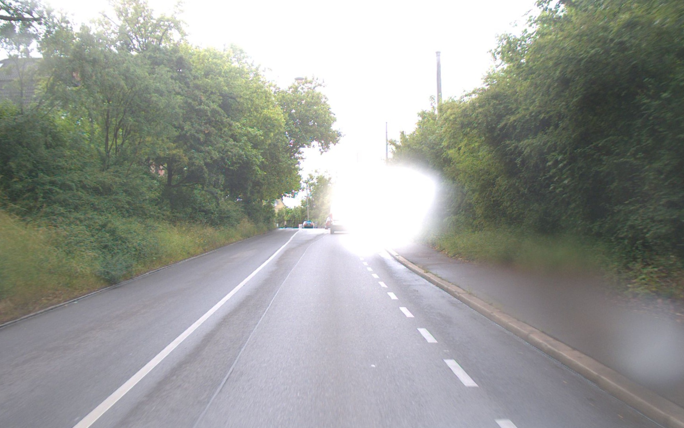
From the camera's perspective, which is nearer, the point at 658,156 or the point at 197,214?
the point at 658,156

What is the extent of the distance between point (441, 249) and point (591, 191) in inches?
466

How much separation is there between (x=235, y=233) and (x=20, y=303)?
29459mm

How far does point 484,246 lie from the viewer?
1739 cm

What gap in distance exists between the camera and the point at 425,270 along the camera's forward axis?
16.0 meters

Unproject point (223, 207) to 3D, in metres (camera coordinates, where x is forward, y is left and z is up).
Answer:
(38.12, 7.10, 0.37)

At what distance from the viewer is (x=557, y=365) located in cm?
670

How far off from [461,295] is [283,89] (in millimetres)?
54169

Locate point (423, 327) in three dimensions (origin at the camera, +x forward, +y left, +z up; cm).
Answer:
(874, -112, -148)

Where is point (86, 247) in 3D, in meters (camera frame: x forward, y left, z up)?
(15.94, 6.38, -0.80)

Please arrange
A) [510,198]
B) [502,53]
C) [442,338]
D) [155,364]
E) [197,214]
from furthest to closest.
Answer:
[197,214] > [510,198] > [502,53] > [442,338] > [155,364]

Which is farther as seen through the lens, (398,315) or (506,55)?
(506,55)

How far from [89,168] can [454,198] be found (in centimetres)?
1438

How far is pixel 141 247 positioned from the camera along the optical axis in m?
18.8

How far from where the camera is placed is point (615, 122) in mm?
10594

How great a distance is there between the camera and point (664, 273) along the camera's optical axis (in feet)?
30.8

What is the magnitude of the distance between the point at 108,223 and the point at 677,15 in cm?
1537

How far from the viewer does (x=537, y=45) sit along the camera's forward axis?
32.7ft

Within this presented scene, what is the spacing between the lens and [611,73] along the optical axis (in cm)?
974

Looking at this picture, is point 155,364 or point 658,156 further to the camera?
point 658,156

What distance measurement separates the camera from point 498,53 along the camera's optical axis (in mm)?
12402

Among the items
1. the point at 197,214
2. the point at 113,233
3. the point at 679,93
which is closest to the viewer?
the point at 679,93

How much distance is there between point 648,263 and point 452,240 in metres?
11.1
